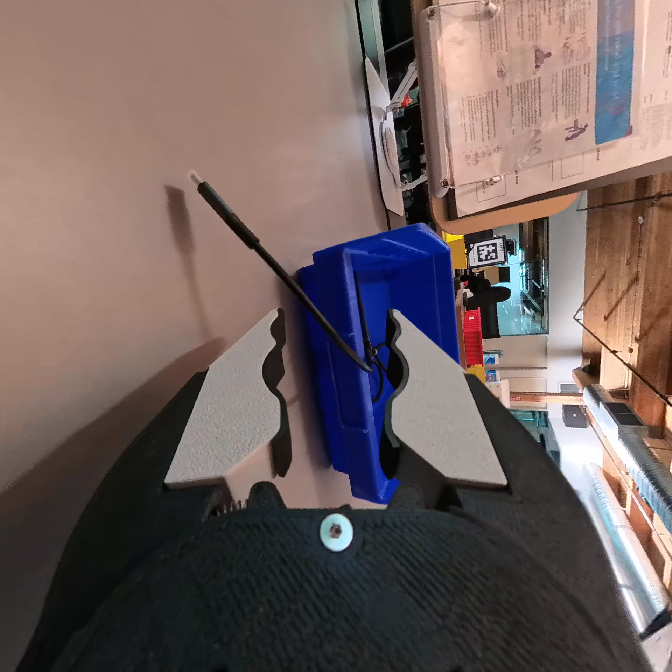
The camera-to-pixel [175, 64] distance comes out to 15 centimeters.
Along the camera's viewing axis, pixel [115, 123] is 12 centimeters out.
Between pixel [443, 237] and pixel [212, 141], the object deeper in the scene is pixel [443, 237].
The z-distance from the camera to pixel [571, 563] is 5 centimeters.
